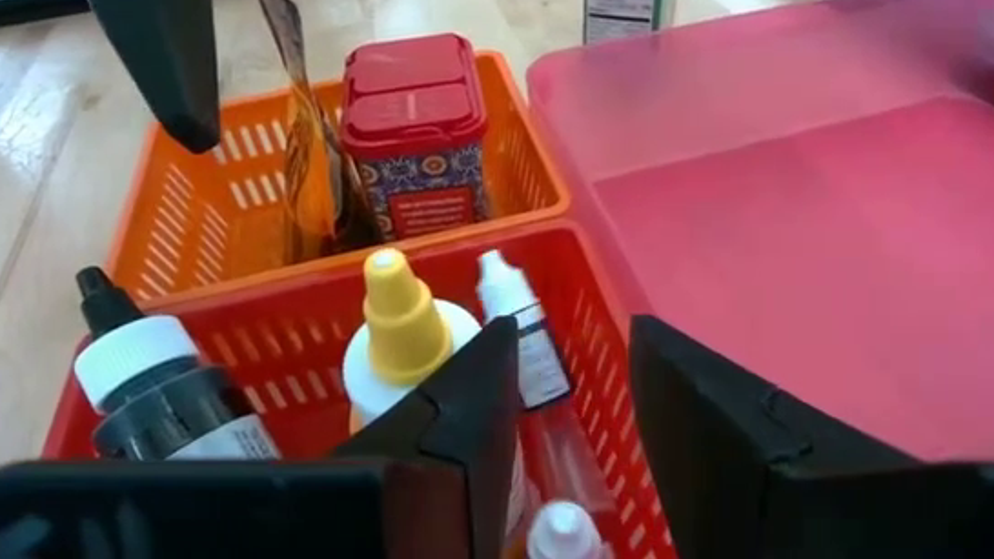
[request] Tell me how to nudge the arm so it's aiming right at the black-capped bottle at pixel (144, 385). In m, please. Roughly is fine.
[reply] Left by 0.10m; down by 0.03m
[request] fingertips to the brown packet under 0.2m? Write 1 for yes and 0 for no.
[reply] 1
[request] How far apart sideways are the gripper tips and the yellow-capped bottle at pixel (397, 335), and in what direction (m)? Roughly is fine.
[reply] Left by 0.03m
[request] How far in front of the end effector tip, along its axis, is the red-lidded jar (m)? Roughly is fine.
[reply] 0.09m
[request] Robot, how far up or down in your own frame do you need to shift to line up with the white bottle cap (m)? Roughly is fine.
[reply] Down by 0.05m
[request] What's the remaining forward stroke to the red basket at pixel (295, 365) (m)? Roughly is fine.
[reply] 0.07m
[request] What side-to-side motion aligns the claw with the red-lidded jar (m)? Roughly is fine.
[reply] Left by 0.04m
[request] How far forward of the tool tip is the orange basket at pixel (223, 208), along the tool axis (m)? Roughly is fine.
[reply] 0.16m
